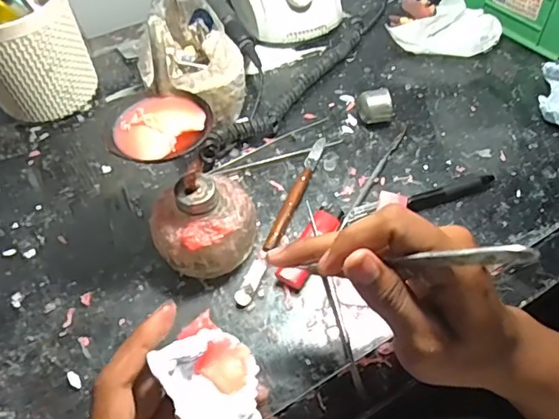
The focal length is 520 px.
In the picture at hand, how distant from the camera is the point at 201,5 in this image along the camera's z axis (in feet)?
1.520

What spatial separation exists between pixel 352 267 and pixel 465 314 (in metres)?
0.065

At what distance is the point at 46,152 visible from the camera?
1.647 ft

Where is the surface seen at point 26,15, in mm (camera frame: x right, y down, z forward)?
(-194, -153, 436)

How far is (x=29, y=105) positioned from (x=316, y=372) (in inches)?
13.84

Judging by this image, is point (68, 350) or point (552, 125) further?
point (552, 125)

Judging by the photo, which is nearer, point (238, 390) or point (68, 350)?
point (238, 390)

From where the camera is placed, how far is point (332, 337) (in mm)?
376

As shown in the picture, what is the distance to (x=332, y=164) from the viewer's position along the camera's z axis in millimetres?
474

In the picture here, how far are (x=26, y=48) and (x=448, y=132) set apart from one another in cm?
37.1

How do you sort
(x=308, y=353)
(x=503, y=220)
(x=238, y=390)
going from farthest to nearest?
(x=503, y=220) → (x=308, y=353) → (x=238, y=390)

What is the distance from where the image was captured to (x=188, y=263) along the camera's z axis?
15.30 inches

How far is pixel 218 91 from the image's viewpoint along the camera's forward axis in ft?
1.487

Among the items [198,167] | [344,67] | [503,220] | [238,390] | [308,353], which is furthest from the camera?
[344,67]

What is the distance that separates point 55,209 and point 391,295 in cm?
31.6

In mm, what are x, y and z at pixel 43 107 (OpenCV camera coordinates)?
(-211, -94, 508)

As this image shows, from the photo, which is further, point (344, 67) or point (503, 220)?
point (344, 67)

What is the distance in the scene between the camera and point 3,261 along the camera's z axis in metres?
0.437

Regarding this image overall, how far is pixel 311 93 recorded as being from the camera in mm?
526

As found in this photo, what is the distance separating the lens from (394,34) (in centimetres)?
53.4

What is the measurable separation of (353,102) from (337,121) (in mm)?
28

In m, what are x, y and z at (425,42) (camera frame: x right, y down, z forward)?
(0.157, -0.179, 0.532)

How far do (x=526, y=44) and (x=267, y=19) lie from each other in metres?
0.288
